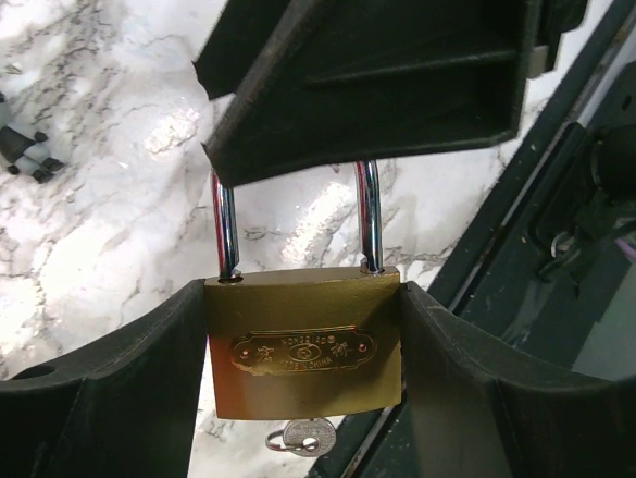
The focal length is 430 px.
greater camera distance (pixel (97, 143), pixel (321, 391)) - Pixel (97, 143)
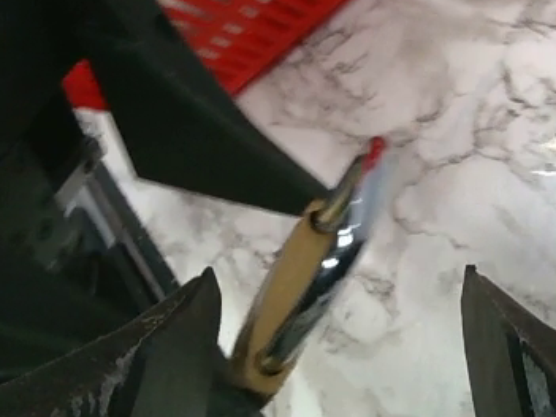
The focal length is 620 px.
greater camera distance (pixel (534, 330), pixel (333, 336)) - Pixel (333, 336)
